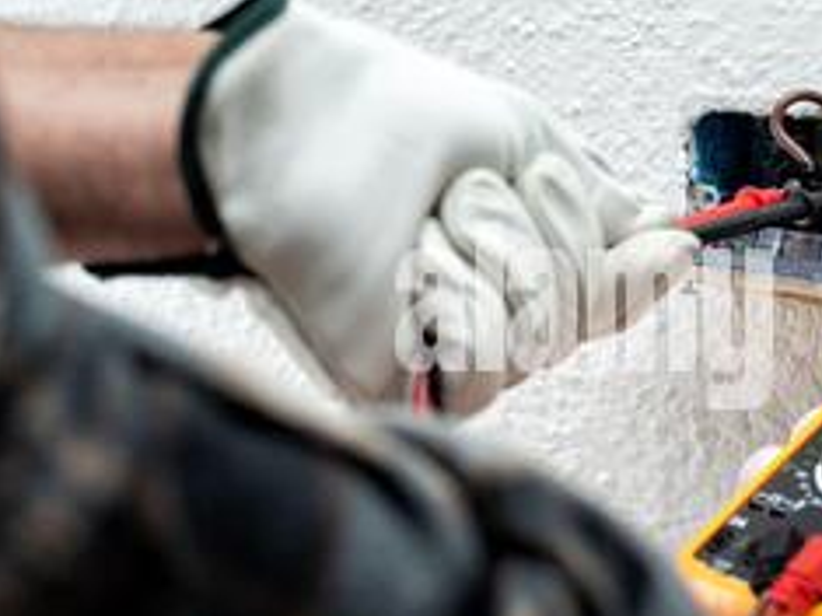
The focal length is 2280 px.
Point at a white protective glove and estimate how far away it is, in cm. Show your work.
Location: (414, 204)
Endpoints: (194, 89), (631, 320)
Apparent span = √((631 − 194)² + (320 − 89)²) = 494 px
Actual span ≈ 13.8 cm
Distance from the camera = focal length × actual span ÷ apparent span = 2280 × 13.8 ÷ 494 = 63.7 cm
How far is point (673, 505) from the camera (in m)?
0.80
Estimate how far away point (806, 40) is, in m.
0.72
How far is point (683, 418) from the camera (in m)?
0.79
